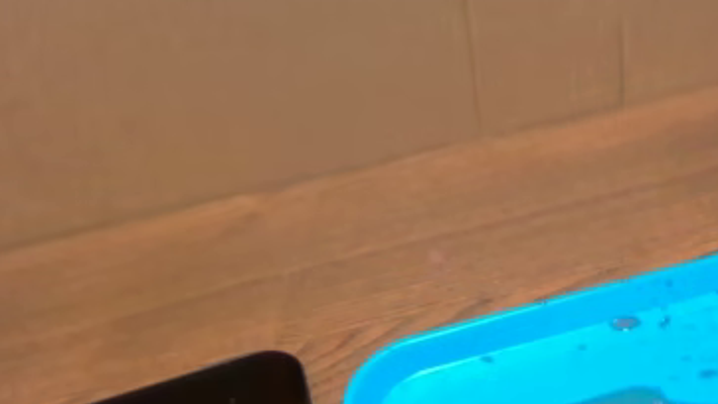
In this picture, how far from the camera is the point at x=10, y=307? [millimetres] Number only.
524
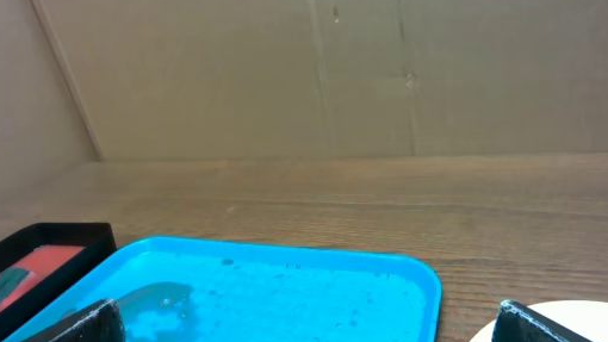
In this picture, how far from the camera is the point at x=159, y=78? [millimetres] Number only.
812
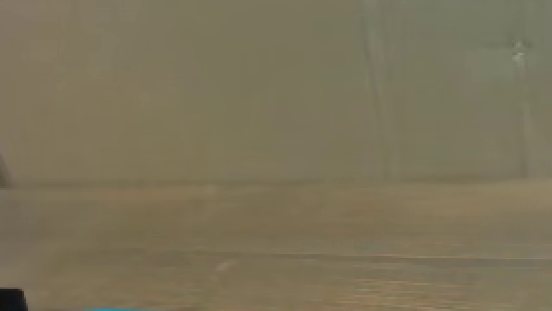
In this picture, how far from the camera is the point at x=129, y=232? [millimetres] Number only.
742
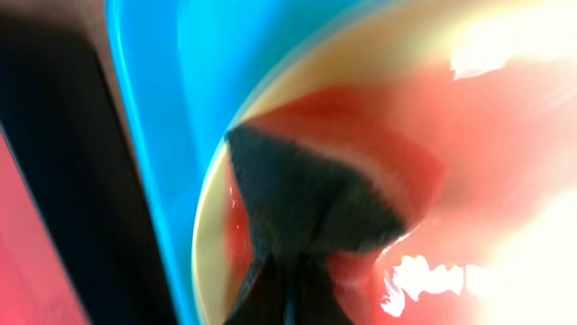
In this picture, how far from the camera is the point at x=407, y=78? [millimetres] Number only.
84
